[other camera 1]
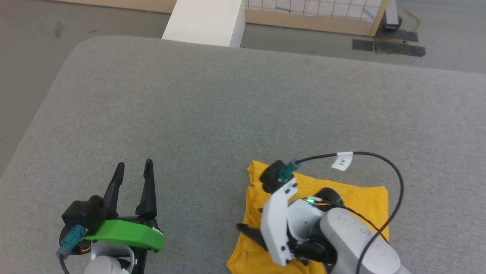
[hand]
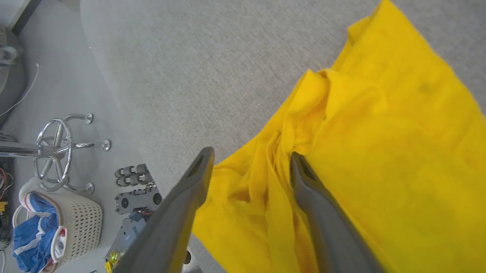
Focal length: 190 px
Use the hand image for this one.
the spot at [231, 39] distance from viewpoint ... 148mm.
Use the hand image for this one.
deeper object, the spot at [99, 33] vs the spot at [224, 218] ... The spot at [99, 33].
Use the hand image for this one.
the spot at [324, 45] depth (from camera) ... 120mm.
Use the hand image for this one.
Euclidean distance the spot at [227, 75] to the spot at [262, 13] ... 53mm.
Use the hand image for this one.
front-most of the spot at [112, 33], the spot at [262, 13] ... The spot at [262, 13].
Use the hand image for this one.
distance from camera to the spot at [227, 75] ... 147mm.
